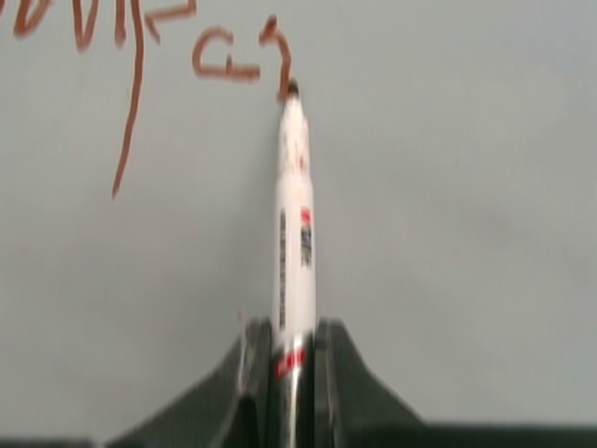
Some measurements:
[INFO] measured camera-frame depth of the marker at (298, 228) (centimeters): 14.7
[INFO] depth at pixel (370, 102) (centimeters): 17.5
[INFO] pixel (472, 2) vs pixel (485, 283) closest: pixel (472, 2)
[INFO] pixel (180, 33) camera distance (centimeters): 17.3
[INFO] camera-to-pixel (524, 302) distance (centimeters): 19.4
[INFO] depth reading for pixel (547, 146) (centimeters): 17.4
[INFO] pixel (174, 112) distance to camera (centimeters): 18.2
